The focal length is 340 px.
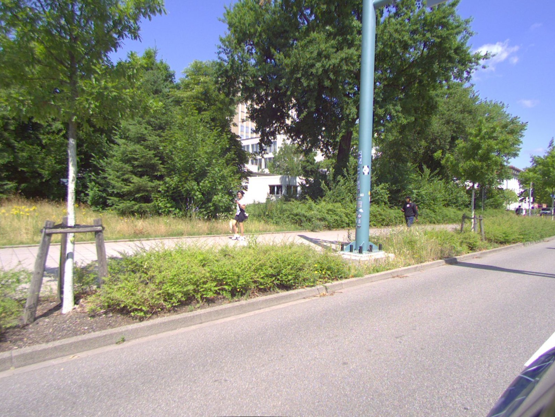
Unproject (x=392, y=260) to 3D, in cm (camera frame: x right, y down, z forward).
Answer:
(266, 117, 828)

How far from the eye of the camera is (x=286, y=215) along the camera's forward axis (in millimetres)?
16447

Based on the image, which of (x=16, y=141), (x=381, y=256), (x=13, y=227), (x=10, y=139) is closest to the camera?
(x=381, y=256)

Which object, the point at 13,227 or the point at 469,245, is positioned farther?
the point at 469,245

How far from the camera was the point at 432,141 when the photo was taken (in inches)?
1123

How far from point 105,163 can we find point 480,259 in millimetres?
17217

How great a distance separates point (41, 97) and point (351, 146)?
55.9 metres

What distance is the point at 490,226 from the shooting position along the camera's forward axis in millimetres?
14555

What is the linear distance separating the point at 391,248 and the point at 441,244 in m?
2.17

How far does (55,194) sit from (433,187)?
83.0ft

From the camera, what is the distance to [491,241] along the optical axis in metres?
13.4

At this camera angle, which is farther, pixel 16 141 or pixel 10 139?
pixel 16 141

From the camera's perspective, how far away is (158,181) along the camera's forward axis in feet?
50.1

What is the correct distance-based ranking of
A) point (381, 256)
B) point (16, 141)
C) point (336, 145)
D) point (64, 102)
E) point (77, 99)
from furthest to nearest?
point (336, 145) > point (16, 141) > point (381, 256) > point (64, 102) > point (77, 99)

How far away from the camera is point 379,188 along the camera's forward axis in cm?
1973

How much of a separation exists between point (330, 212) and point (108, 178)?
34.4 feet

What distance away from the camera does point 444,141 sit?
28.2m

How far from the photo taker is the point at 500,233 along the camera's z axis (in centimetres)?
1382

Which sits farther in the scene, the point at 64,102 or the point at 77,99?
the point at 64,102

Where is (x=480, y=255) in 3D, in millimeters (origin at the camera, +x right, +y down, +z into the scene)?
(6287, 1405, 11207)

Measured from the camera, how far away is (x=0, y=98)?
12.6ft

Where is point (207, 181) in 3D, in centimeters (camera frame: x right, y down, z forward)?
(-302, -110, 1466)

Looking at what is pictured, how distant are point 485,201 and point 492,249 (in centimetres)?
2413
